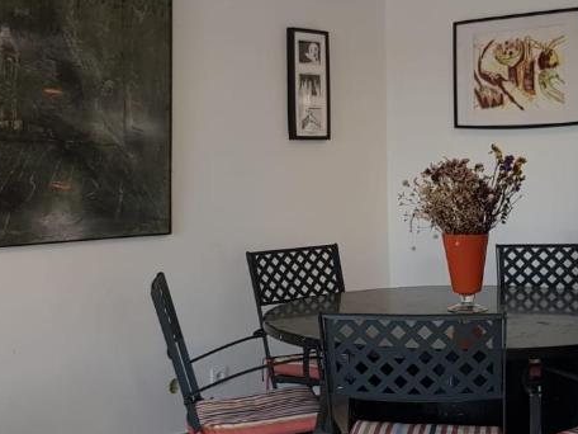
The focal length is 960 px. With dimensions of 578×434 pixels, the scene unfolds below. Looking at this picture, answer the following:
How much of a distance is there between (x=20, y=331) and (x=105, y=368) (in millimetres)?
450

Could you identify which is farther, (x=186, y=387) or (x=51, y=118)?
(x=51, y=118)

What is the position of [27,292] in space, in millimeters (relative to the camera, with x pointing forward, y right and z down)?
(4036, -1056, 306)

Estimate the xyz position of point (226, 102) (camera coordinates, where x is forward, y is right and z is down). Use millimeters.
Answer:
(4755, -304, -563)

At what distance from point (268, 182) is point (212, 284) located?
621 mm

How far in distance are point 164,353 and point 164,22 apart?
4.95 feet

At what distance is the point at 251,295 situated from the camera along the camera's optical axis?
4886 mm

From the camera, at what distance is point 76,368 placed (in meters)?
4.21

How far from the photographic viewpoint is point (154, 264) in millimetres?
4464

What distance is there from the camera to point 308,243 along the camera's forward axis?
16.9 feet

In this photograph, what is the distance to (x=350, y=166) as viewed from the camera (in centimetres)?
537

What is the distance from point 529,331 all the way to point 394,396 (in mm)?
541

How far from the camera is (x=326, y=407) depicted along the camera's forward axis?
3026 mm

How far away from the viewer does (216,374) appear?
475 centimetres

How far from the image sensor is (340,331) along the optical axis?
2.76 m

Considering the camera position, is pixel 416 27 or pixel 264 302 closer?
pixel 264 302

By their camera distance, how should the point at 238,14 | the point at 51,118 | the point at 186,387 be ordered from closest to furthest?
the point at 186,387 < the point at 51,118 < the point at 238,14

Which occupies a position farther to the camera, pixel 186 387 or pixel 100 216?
pixel 100 216

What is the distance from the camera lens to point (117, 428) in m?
4.37

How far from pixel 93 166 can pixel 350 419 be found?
1.66 meters

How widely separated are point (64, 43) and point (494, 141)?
2.31m

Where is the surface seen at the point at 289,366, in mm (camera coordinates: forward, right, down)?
(4105, 6, 632)

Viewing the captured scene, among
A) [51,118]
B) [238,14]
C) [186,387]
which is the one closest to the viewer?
[186,387]
